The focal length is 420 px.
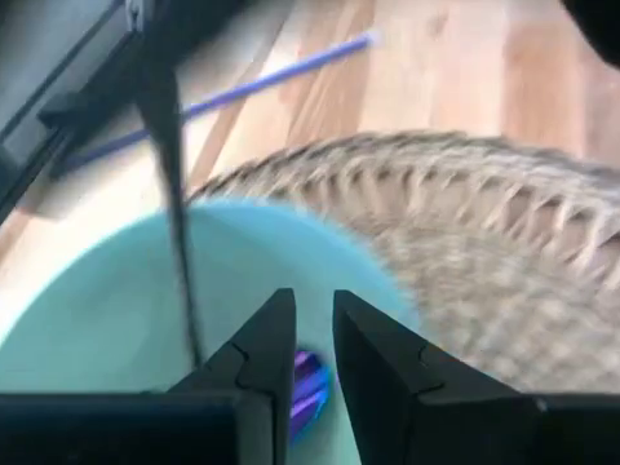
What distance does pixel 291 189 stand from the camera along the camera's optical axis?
259 mm

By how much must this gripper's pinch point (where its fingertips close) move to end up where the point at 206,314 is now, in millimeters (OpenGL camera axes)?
(-46, -16, -68)

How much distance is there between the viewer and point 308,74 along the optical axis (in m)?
0.331

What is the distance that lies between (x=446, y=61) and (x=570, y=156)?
11.7cm

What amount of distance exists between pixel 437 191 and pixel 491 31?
0.545ft

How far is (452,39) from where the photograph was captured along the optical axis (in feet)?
1.075

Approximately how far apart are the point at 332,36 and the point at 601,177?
0.745ft

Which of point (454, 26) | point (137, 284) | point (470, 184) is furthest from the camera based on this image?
point (454, 26)

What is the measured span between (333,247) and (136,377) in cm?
10.1

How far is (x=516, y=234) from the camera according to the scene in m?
0.221

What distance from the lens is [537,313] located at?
197 mm

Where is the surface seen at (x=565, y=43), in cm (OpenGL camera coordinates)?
(17.7, 13.2, -30.7)

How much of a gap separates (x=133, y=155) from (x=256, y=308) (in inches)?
7.47

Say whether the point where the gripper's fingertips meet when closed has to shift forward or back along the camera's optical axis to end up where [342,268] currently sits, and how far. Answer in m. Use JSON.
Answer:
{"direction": "forward", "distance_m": 0.035}

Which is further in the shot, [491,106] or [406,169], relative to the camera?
[491,106]

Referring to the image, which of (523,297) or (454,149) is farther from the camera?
(454,149)

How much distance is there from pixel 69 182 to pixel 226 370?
0.298 meters

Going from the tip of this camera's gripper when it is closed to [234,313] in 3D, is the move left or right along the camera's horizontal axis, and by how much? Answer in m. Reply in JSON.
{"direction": "left", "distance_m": 0.034}

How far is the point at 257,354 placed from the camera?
0.068m

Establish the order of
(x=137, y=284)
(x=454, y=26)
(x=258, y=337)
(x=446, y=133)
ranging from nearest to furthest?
1. (x=258, y=337)
2. (x=137, y=284)
3. (x=446, y=133)
4. (x=454, y=26)

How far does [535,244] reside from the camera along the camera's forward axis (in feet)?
0.711

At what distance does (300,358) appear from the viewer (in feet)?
0.574

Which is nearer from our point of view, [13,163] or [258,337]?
[258,337]

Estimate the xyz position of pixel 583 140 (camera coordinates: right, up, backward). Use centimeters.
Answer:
(15.8, 5.4, -25.6)

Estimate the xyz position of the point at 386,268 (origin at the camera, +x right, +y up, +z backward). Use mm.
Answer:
(39, -18, -220)

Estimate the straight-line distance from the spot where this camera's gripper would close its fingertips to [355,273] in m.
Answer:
0.034

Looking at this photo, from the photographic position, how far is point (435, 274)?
0.702 feet
